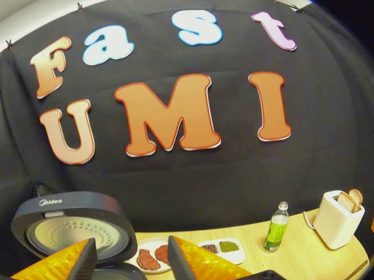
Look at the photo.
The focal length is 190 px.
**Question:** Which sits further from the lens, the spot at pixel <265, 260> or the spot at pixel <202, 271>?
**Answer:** spot at pixel <265, 260>

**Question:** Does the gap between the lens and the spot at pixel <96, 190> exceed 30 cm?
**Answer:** yes

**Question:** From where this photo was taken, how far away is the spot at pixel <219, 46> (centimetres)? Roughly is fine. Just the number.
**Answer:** 60

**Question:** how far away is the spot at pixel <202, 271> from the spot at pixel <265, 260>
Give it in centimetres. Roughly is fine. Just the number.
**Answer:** 54

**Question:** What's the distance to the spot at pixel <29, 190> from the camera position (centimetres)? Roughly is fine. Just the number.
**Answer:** 71

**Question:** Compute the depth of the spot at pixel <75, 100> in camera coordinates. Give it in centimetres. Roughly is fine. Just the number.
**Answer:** 66

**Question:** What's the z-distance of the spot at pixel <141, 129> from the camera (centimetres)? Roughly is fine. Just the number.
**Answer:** 65

